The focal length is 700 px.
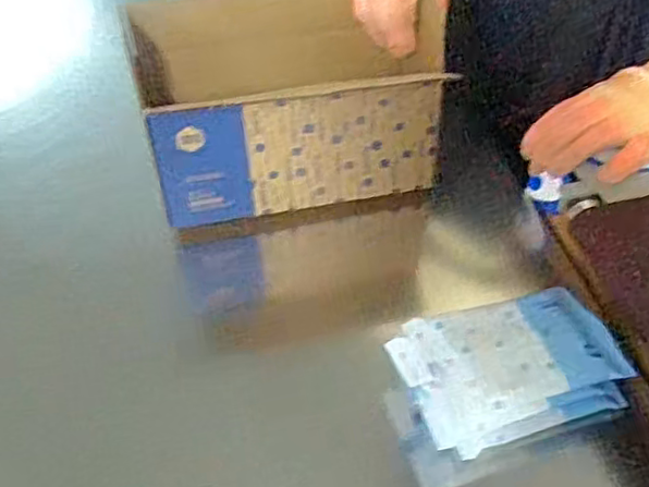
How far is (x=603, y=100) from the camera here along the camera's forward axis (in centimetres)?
56.1

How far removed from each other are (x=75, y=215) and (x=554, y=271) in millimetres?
1200

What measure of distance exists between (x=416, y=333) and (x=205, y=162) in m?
0.226

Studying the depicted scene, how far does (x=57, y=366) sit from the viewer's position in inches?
59.99

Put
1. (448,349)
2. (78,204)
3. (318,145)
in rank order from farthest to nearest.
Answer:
(78,204), (318,145), (448,349)

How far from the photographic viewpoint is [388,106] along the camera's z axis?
1.895 ft

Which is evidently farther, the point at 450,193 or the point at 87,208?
the point at 87,208

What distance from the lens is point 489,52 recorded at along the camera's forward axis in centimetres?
64.2

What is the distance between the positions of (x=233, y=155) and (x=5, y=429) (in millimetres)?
1209

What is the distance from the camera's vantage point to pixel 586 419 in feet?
1.636

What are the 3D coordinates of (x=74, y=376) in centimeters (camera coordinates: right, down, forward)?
(-55.2, 29.3, 154.4)

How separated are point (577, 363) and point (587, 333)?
0.108ft

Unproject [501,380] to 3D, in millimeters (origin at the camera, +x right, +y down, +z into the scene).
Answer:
(114, 89, 450)

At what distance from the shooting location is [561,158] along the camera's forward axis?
0.568 m

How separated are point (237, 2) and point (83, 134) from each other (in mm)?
1099

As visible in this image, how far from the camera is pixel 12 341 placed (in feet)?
4.857

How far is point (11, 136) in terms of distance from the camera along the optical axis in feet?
4.926

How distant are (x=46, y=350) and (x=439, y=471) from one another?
1.221 m

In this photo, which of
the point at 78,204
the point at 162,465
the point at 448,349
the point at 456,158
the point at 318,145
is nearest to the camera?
the point at 448,349

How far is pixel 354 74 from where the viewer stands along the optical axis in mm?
620

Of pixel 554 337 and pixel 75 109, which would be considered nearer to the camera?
pixel 554 337

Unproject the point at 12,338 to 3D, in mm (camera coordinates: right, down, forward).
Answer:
(-660, 200, 1478)

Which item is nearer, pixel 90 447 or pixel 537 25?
pixel 537 25
